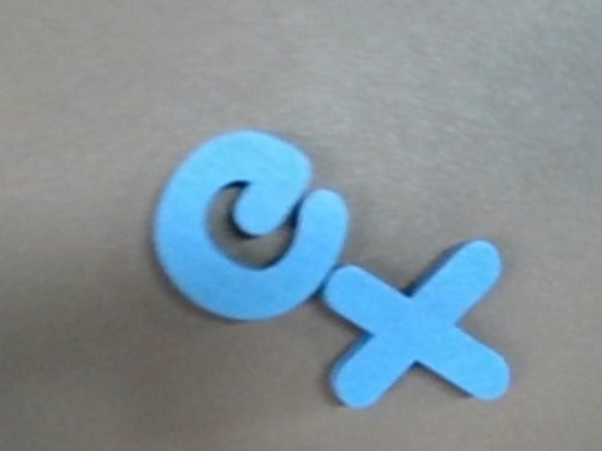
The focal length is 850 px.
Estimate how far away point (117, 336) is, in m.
0.153
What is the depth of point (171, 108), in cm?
14.9
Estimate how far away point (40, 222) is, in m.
0.149
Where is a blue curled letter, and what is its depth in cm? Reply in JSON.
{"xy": [257, 163], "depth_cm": 14.4}
